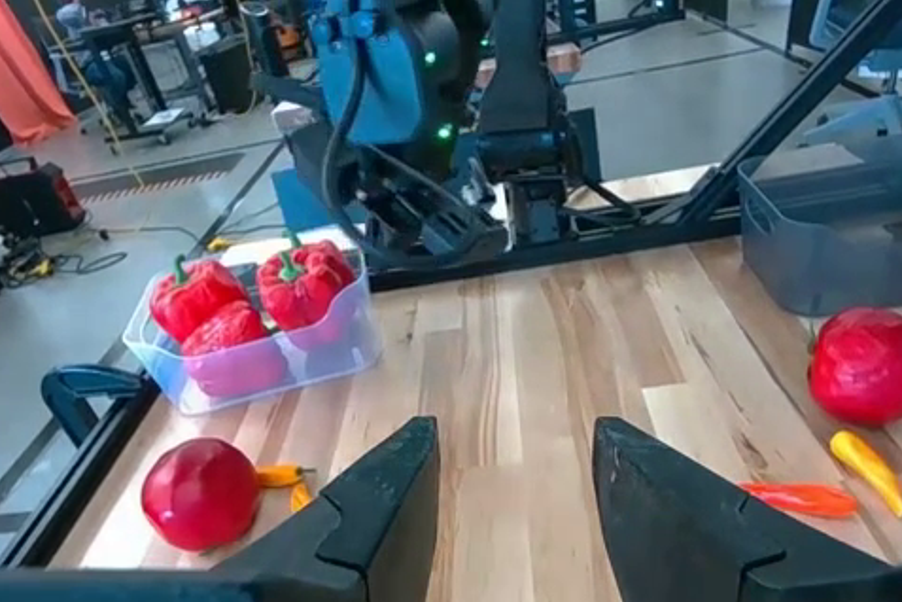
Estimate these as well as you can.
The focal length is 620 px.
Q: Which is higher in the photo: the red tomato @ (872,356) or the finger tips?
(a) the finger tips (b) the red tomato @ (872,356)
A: (b) the red tomato @ (872,356)
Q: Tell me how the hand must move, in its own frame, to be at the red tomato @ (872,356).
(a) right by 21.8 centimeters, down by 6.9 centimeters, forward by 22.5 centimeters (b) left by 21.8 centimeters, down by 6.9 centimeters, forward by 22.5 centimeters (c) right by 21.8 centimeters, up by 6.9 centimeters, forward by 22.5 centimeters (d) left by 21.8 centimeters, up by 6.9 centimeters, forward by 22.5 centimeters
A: (a) right by 21.8 centimeters, down by 6.9 centimeters, forward by 22.5 centimeters
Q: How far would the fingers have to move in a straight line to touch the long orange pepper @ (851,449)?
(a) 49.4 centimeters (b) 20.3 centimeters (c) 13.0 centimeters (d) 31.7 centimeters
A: (d) 31.7 centimeters
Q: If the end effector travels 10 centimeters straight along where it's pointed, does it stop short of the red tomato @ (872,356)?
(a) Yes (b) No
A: (a) Yes
